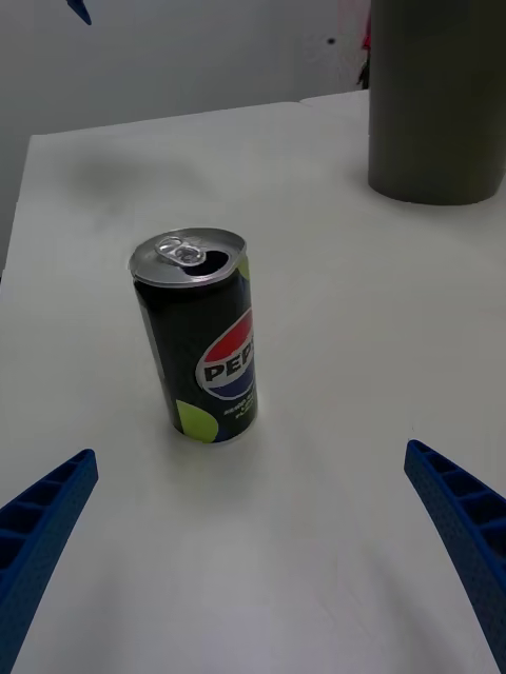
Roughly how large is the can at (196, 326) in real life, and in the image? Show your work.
Physical size ≈ 10.9 cm
Opposite edges: (184, 228), (210, 441)
Size in pixels = sqrt((210 - 184)^2 + (441 - 228)^2) = 215 px
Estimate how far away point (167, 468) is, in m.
0.209
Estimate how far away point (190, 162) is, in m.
0.622
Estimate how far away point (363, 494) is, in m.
0.194
